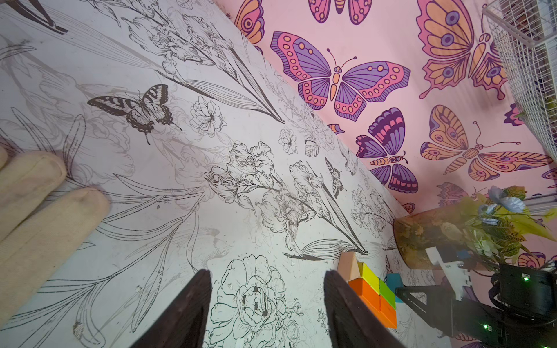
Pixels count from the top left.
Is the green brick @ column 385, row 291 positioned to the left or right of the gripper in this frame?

right

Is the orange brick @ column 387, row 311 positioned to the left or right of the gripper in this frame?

right

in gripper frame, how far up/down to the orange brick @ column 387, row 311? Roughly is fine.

30 cm down

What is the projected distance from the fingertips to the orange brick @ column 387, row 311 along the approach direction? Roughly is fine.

approx. 15 cm

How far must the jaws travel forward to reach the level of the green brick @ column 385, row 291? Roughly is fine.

approx. 18 cm

